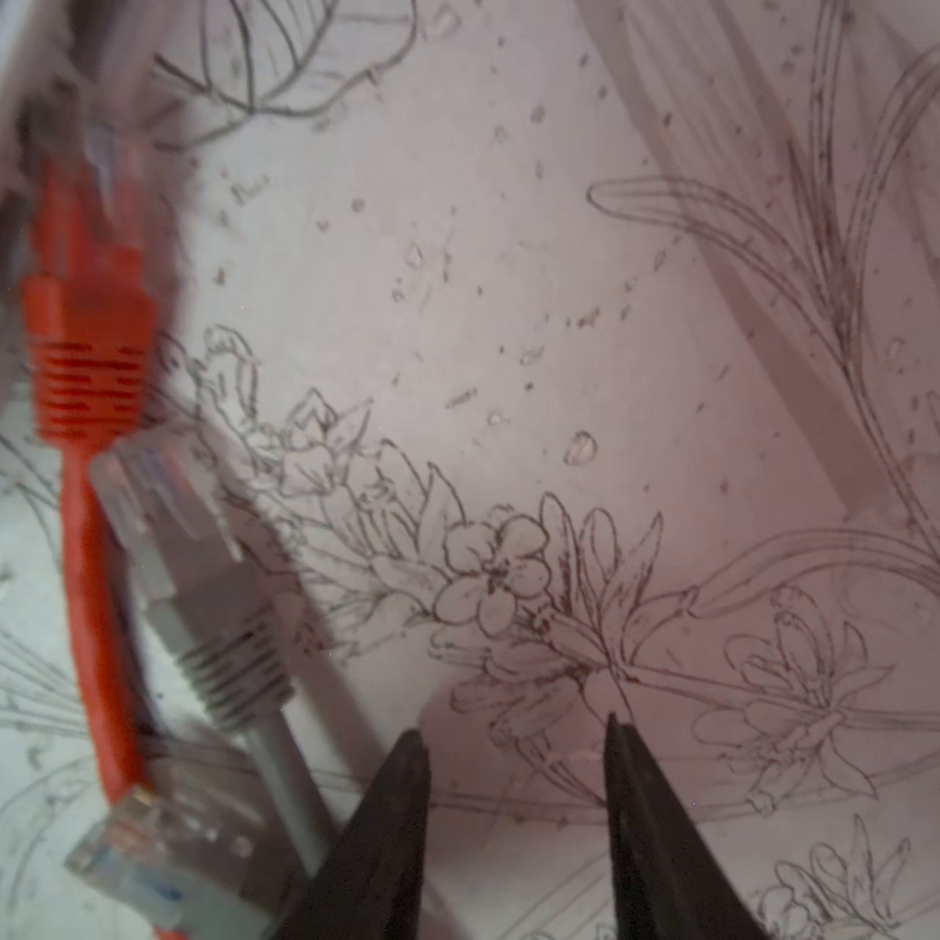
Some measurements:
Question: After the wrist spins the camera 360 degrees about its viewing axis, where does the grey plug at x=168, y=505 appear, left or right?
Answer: left

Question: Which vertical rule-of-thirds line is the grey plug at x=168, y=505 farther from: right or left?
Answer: right

